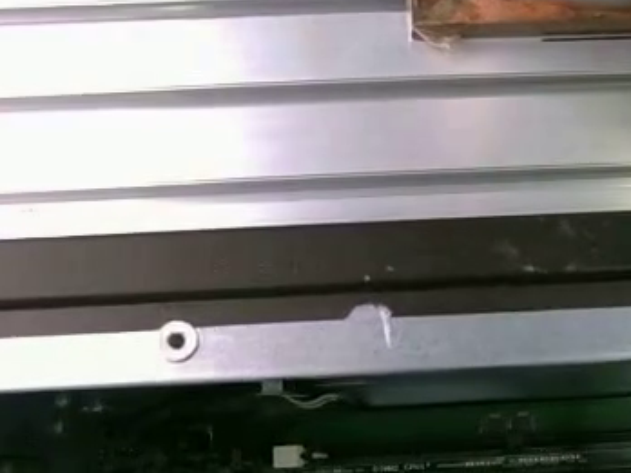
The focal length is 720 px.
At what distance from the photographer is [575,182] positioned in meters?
0.266

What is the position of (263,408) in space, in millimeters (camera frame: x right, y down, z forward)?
(-16, 54, 226)

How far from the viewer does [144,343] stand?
8.7 centimetres

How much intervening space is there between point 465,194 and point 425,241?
0.614ft

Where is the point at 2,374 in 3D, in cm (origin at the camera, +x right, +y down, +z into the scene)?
(-3.7, 1.7, 8.9)

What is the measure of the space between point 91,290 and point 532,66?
9.38 inches

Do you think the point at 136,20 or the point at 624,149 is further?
the point at 136,20

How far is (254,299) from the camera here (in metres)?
0.087

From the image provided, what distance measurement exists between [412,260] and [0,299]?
1.96 inches

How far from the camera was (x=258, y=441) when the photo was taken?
0.747 ft

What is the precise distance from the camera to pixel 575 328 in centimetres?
8.2

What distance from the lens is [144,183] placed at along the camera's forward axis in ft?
0.925

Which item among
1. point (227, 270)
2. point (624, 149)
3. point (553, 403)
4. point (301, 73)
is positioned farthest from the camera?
point (301, 73)

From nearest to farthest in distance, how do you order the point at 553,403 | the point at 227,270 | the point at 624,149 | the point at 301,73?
the point at 227,270
the point at 553,403
the point at 624,149
the point at 301,73

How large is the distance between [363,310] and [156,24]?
248 mm

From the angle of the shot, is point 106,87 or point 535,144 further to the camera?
point 106,87

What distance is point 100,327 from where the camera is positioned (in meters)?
0.089

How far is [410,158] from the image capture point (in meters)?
0.277

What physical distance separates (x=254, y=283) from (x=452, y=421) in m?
0.153

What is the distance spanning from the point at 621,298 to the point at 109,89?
25.2 cm

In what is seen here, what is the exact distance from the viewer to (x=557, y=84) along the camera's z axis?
28.3cm

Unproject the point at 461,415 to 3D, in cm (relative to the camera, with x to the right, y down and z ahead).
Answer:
(4.6, 5.7, 22.2)

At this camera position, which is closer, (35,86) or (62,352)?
(62,352)
